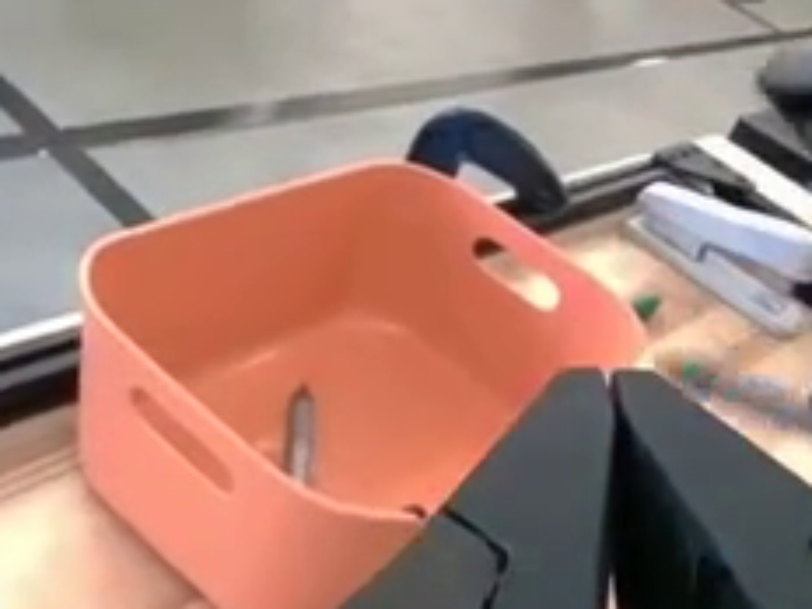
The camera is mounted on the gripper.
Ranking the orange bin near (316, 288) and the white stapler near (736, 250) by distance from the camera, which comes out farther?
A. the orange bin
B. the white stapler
B
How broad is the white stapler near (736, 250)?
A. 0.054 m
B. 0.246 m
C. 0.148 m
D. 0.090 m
A
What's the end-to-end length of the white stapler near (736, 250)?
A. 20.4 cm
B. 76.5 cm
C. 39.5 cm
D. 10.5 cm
D
